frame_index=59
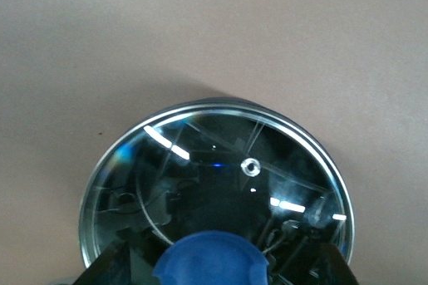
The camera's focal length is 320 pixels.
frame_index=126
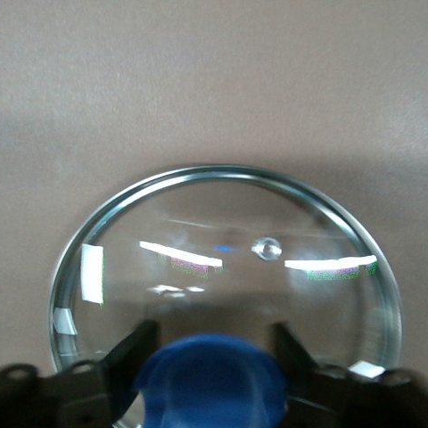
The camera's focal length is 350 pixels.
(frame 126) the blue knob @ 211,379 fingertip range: 4.5 centimeters
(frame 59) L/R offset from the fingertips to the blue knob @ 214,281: 0.5 centimeters left
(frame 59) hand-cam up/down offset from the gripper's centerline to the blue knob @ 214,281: 0.7 centimeters down
